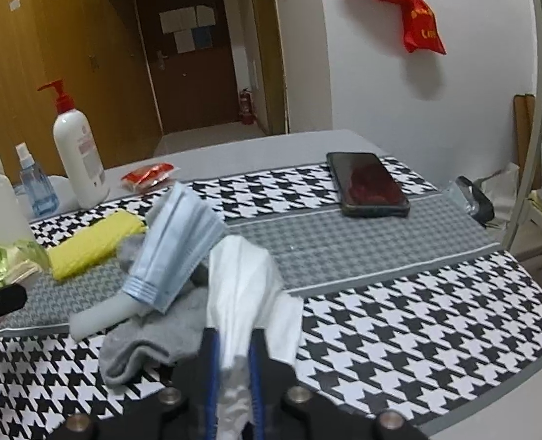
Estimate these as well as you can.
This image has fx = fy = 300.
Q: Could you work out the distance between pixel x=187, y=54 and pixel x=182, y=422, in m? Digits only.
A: 3.93
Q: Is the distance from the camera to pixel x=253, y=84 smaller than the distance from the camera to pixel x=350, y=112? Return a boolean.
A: false
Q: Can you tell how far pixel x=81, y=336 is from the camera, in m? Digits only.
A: 0.18
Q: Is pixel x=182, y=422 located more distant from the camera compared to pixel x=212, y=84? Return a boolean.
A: false
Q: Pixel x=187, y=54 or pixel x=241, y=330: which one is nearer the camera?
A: pixel x=241, y=330
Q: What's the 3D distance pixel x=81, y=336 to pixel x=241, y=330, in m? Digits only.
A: 0.16
